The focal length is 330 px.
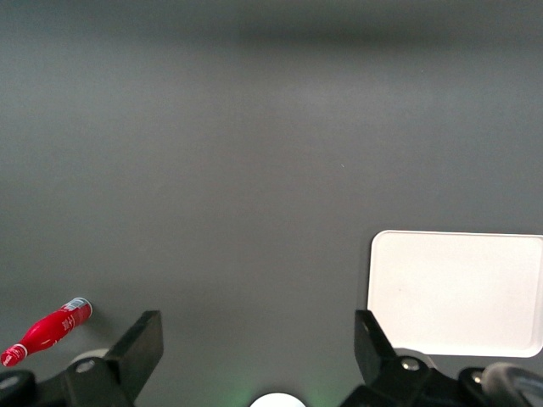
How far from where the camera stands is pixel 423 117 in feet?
2.096

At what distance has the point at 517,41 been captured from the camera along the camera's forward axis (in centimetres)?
62.1

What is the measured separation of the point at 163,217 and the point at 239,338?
0.984 ft

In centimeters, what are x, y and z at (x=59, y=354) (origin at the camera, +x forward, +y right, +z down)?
(69.4, -46.2, 32.4)

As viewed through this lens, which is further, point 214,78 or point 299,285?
point 299,285

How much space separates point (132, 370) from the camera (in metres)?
0.112

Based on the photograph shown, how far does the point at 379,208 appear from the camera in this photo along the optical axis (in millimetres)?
659

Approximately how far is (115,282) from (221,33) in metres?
0.544

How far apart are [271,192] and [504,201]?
474 millimetres

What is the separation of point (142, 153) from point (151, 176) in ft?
0.159

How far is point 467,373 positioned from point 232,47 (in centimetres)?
64.9

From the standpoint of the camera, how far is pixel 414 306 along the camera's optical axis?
2.229 ft

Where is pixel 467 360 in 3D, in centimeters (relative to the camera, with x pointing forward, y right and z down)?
(69.3, 41.2, 33.6)

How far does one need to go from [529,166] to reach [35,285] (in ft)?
3.420

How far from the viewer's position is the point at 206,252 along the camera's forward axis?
66.8cm

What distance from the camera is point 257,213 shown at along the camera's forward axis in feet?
2.163

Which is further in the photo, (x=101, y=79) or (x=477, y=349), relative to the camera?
(x=477, y=349)

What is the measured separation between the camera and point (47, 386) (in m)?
0.097

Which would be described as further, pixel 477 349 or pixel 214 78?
pixel 477 349

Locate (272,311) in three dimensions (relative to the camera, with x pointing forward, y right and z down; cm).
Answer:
(68.2, -0.5, 22.5)

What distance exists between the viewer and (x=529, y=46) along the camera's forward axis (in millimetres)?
622
